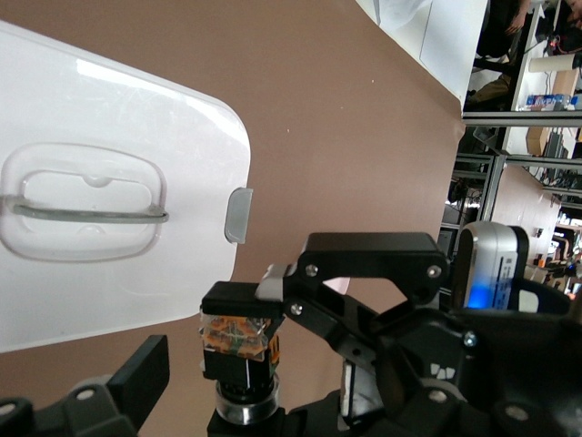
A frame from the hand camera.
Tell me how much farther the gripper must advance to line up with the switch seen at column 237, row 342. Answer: Something like 2.3 cm.
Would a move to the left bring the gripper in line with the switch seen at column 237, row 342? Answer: yes
